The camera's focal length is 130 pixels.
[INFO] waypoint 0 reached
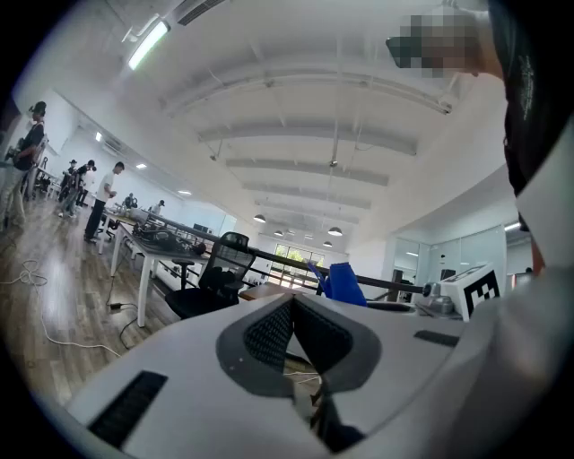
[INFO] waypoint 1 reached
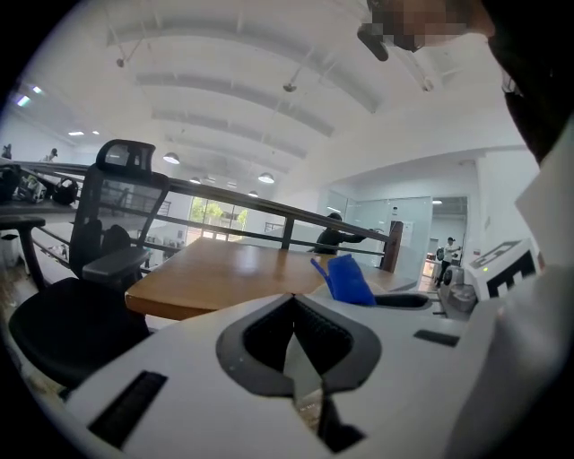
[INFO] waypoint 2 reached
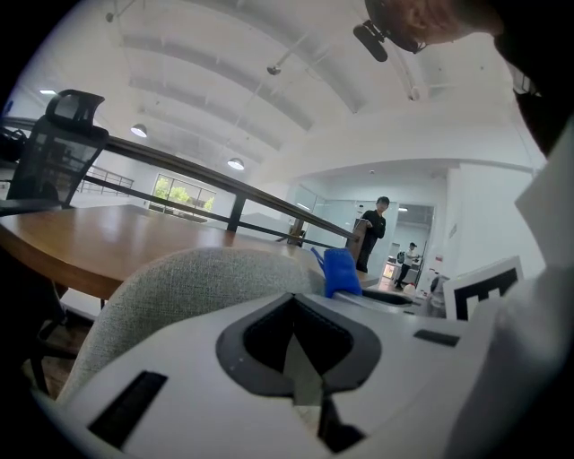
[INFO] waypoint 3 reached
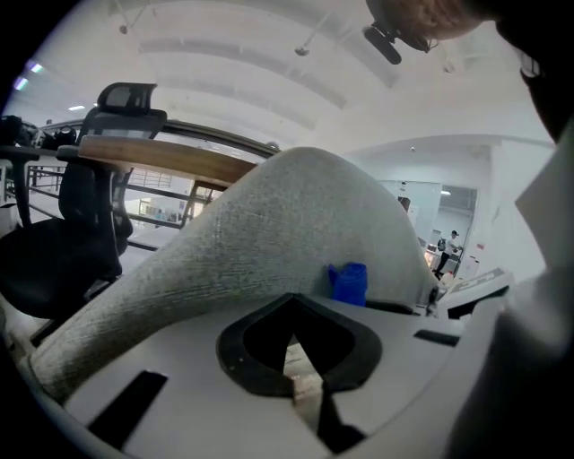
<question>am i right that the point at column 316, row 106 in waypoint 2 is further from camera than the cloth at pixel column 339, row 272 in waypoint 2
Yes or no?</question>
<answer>yes</answer>
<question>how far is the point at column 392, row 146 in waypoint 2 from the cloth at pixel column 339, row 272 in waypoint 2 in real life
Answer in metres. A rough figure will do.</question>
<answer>approximately 2.3 m</answer>
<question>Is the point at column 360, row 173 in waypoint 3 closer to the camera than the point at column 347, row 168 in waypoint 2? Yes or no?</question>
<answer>yes</answer>
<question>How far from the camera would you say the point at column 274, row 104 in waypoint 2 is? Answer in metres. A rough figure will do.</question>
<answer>approximately 2.5 m</answer>
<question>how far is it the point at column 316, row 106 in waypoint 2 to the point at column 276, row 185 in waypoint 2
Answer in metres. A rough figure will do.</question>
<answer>approximately 2.5 m</answer>
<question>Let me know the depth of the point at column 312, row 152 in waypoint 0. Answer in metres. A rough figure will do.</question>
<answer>approximately 3.2 m</answer>
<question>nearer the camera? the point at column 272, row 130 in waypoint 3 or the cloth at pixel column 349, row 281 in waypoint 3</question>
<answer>the cloth at pixel column 349, row 281 in waypoint 3</answer>
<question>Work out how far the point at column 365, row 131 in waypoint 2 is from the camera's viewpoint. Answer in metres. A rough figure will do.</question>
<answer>approximately 1.9 m</answer>
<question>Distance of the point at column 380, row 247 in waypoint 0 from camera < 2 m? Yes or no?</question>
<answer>no</answer>
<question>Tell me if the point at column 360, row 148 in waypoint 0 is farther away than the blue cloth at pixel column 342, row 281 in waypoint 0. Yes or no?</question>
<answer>yes</answer>
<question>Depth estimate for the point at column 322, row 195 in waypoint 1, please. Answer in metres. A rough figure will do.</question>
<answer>approximately 3.9 m</answer>
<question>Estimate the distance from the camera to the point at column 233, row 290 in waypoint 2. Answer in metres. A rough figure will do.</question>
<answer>approximately 0.1 m</answer>
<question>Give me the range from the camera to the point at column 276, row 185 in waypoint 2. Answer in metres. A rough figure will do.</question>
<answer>approximately 4.3 m</answer>
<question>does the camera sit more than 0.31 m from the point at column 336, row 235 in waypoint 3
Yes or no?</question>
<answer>no</answer>
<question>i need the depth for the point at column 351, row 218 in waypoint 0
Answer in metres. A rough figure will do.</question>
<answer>approximately 5.6 m</answer>
